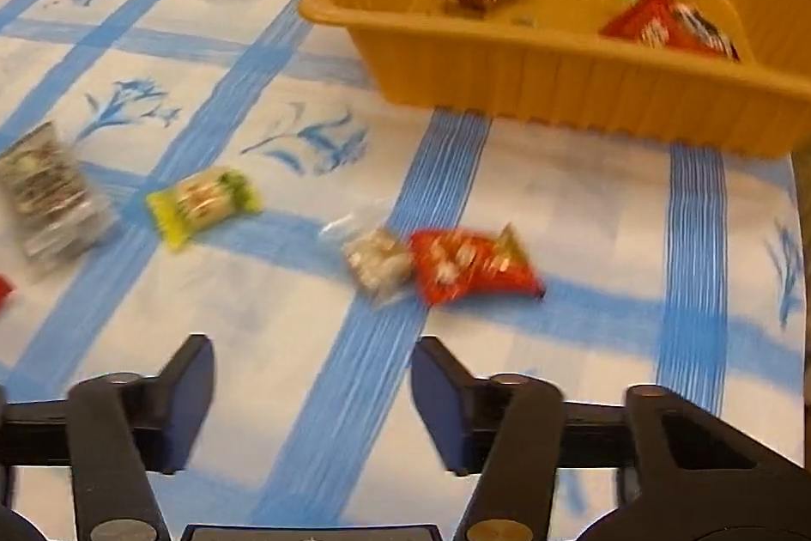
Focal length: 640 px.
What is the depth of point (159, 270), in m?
0.269
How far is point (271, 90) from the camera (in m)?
0.342
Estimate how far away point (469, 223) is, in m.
0.265
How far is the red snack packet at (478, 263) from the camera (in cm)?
24.9
